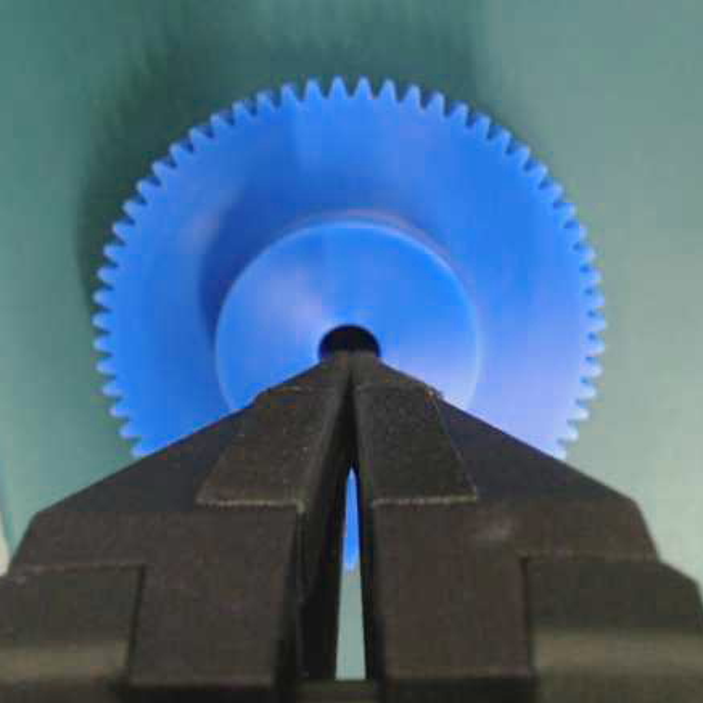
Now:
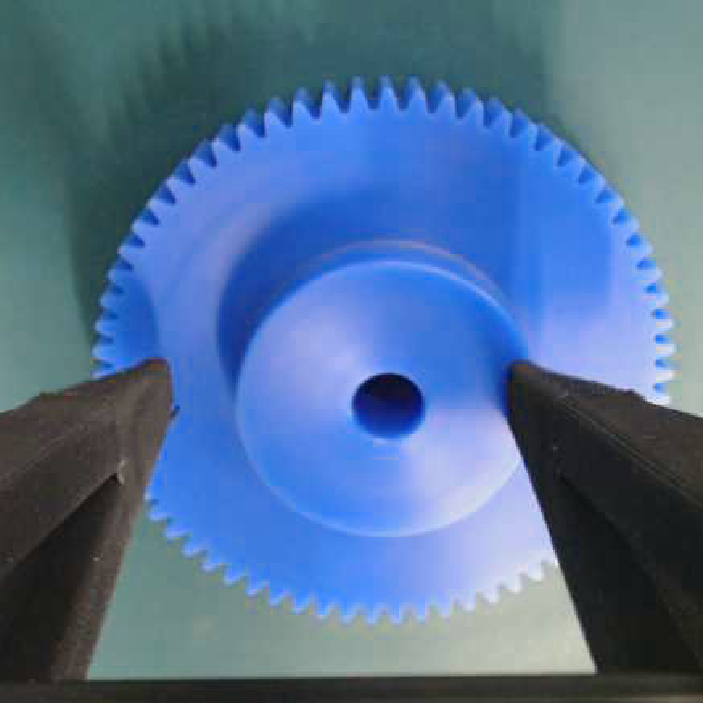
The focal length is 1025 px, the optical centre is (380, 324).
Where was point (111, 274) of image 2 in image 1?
[107, 250]
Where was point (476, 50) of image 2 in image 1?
[414, 50]
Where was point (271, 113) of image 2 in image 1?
[239, 105]
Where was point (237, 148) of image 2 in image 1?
[211, 136]
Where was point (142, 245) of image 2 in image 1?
[133, 223]
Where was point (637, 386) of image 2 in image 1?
[563, 327]
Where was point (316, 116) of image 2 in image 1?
[277, 106]
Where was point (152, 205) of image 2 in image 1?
[139, 187]
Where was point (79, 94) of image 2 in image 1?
[79, 100]
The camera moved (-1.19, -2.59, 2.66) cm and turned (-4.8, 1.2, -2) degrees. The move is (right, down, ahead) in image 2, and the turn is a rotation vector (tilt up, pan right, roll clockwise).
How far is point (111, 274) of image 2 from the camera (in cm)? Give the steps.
Match in image 1: (107, 250)
Lens distortion: small
Corrected for the turn = (107, 250) rotated by (4.8, -1.2, 2) degrees = (85, 152)
Disparity in y = 152 − 274 = -122 px
Pixels from centre = 152 − 324 = -172 px
Depth = (focal length × move down − pixels from centre × move ahead) / disparity = (1025 × (-2.59) − (-172) × 2.66) / (-122) = (-2654.75 − (-457.52)) / (-122) = -2197.23 / (-122) = 18.0 cm
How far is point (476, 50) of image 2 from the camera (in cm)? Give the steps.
Match in image 1: (414, 50)
Lens distortion: small
Corrected for the turn = (414, 50) rotated by (4.8, -1.2, 2) degrees = (404, -43)
Disparity in y = -43 − 50 = -93 px
Pixels from centre = -43 − 324 = -367 px
Depth = (focal length × move down − pixels from centre × move ahead) / disparity = (1025 × (-2.59) − (-367) × 2.66) / (-93) = (-2654.75 − (-976.22)) / (-93) = -1678.53 / (-93) = 18.0 cm
